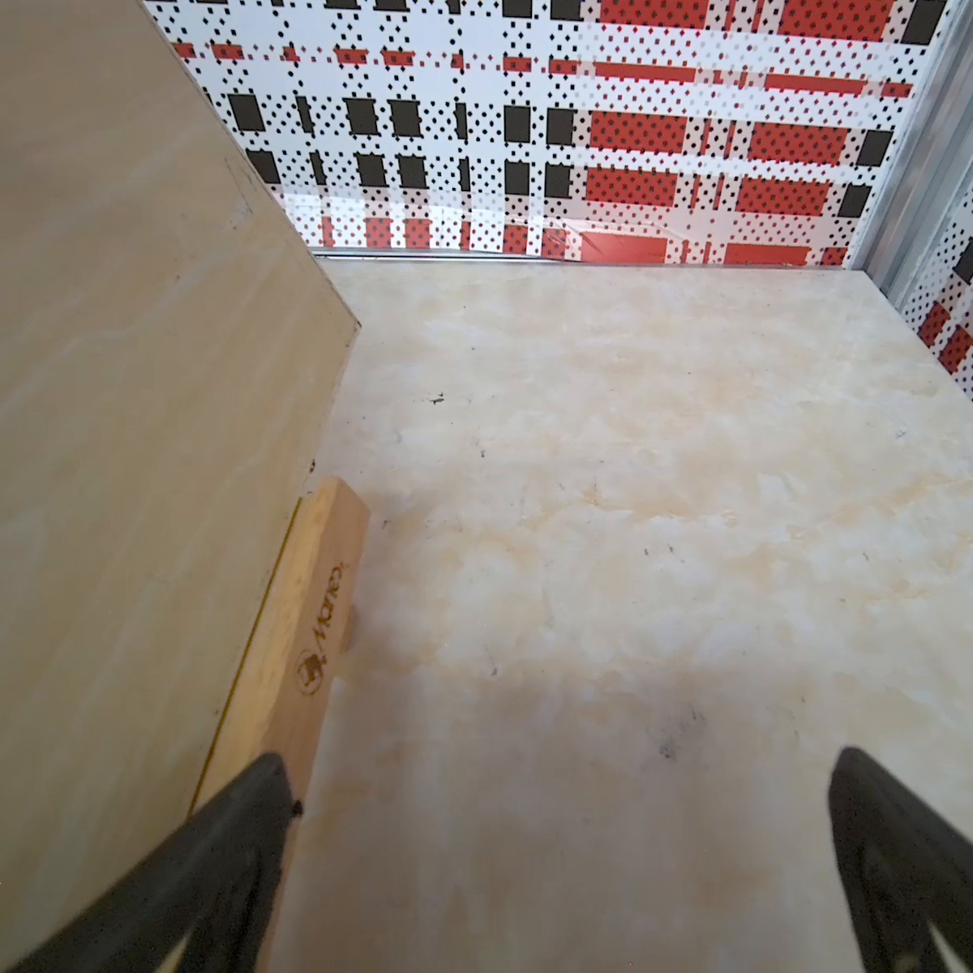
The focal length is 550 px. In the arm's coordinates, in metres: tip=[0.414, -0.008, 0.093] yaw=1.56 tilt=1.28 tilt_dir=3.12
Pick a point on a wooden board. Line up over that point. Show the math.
Wooden board: pixel (57, 326)
Going straight down, the gripper lands at: (532, 903)
Offset right in the picture ≈ -0.107 m
Offset up in the picture ≈ 0.068 m
Picture right, in the arm's axes = (cos(yaw), sin(yaw)) = (cos(1.56), sin(1.56)) = (0.011, 1.000)
Picture up, in the arm's axes = (-sin(yaw), cos(yaw)) = (-1.000, 0.011)
Move = offset right × picture right + offset up × picture up = -0.107 × (0.011, 1.000) + 0.068 × (-1.000, 0.011) = (-0.069, -0.106) m
Target = tip + move = (0.414, -0.008) + (-0.069, -0.106) = (0.345, -0.114) m
Length of the move = √((-0.069)² + (-0.106)²) = 0.126 m
Already lined up (within 0.02 m)? 0.126 ≥ 0.02, so no
